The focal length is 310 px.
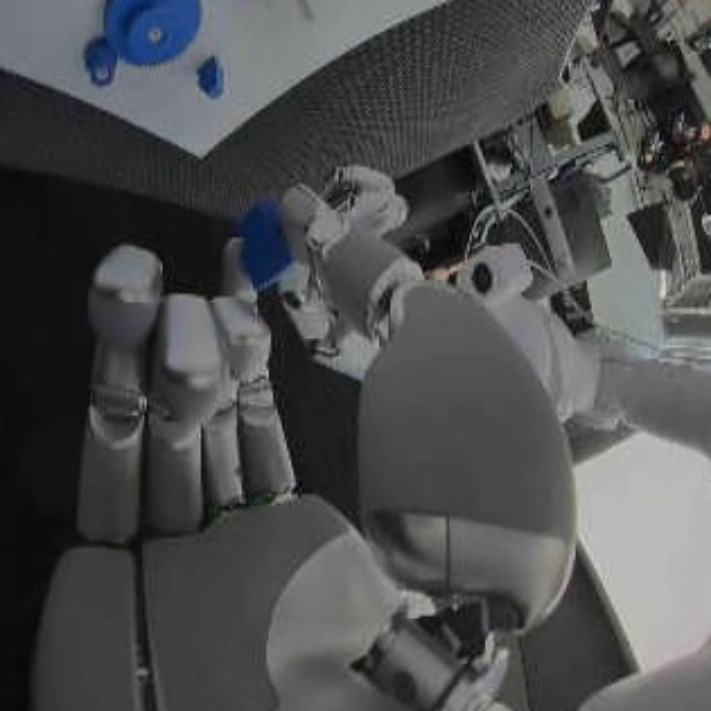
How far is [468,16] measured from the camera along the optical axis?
0.228 m

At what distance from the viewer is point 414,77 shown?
308 mm

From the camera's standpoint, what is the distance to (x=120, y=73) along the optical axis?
130 millimetres

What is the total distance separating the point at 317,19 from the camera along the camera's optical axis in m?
0.178

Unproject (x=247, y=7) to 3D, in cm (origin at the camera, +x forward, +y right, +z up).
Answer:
(14.3, -6.4, 19.0)

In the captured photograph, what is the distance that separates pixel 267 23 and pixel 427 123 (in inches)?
13.39

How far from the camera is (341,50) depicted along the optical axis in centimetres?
22.5

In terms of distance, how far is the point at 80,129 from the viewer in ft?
0.481

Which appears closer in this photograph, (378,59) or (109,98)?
(109,98)

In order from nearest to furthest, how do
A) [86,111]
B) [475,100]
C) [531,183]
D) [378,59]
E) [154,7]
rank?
[154,7] → [86,111] → [378,59] → [475,100] → [531,183]

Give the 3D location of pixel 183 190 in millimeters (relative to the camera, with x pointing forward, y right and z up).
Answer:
(319, -212, 167)

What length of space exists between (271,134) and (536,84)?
0.463m

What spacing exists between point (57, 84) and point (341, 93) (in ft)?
0.912

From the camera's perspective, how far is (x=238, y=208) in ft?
1.450

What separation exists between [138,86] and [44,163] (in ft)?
0.360

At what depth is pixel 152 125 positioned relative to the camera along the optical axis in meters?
0.192

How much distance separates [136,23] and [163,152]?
16.3 centimetres

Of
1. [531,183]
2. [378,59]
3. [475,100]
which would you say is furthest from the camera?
[531,183]

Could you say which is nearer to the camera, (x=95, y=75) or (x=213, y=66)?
(x=95, y=75)

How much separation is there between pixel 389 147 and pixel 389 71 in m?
0.198

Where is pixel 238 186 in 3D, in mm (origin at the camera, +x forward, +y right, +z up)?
(380, -161, 193)

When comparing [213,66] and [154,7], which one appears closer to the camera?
[154,7]

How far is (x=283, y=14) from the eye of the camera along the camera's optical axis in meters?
0.163
